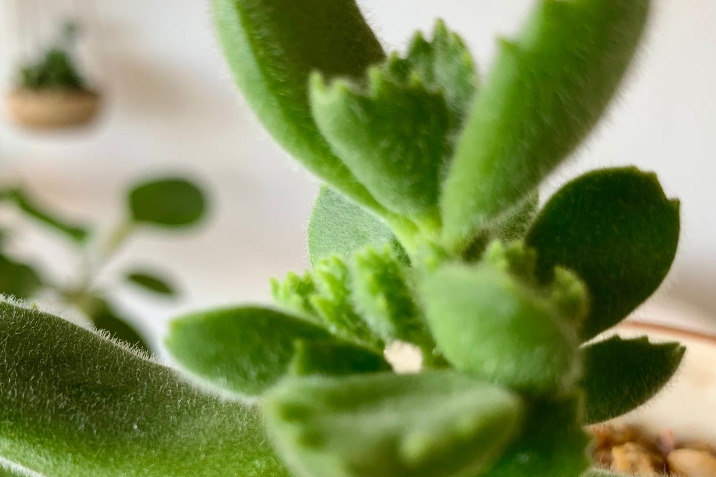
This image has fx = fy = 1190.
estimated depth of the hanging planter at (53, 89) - 1.55 metres
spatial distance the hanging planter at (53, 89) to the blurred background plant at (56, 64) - 0.07 metres
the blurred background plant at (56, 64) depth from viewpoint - 1.60 metres
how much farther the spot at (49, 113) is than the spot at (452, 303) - 0.83 metres
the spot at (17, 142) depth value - 1.79 metres
